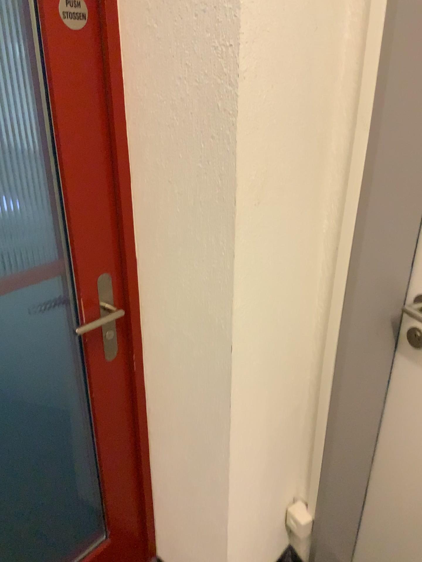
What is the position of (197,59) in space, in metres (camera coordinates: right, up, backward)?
(-0.02, 0.36, -0.78)

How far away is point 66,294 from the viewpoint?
3.53ft

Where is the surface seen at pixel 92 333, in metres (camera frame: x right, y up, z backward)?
(-0.28, -0.14, -1.10)

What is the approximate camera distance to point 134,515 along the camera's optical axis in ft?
4.70

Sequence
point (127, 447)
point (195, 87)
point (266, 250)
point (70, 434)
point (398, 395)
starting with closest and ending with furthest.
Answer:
point (195, 87)
point (266, 250)
point (398, 395)
point (127, 447)
point (70, 434)

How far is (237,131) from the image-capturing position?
0.78 m

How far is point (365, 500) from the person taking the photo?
137 cm

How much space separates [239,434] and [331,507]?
470 mm

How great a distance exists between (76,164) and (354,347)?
0.73m

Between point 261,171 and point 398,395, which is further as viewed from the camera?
point 398,395

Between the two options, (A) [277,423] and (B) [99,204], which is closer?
(B) [99,204]

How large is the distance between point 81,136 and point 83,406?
756 mm

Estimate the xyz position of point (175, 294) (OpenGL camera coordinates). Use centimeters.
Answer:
(-7, -4, -102)

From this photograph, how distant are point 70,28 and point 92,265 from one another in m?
0.47

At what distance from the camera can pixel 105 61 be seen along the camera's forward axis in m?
0.91

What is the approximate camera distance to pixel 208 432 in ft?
3.59

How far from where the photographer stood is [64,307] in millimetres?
1121

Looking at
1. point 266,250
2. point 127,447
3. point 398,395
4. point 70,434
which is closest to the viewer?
point 266,250

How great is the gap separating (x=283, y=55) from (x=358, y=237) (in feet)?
1.28

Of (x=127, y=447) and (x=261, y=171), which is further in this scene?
(x=127, y=447)

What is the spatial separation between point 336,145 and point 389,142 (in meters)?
0.13

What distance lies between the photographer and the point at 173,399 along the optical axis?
45.8 inches

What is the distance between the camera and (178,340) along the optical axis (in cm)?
107
